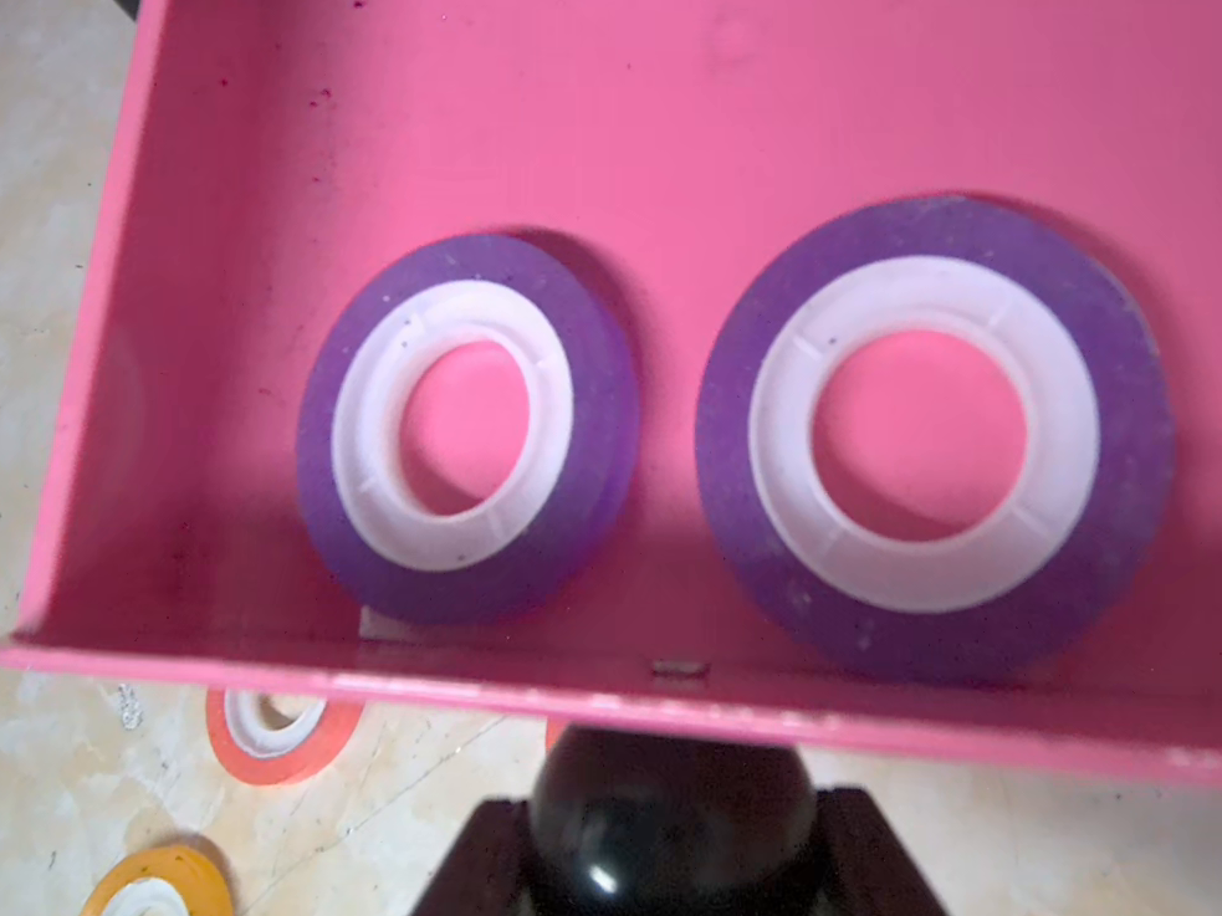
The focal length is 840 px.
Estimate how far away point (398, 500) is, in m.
0.117
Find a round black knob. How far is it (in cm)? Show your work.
Pixel: (675, 858)
Edge pixels: (527, 866), (813, 896)
Size in pixels = √((813 - 527)² + (896 - 866)²) = 288 px
Actual size ≈ 2.7 cm
Depth = focal length × actual size / size in pixels = 840 × 2.7 / 288 = 7.9 cm
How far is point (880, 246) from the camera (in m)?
0.101
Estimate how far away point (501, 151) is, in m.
0.128
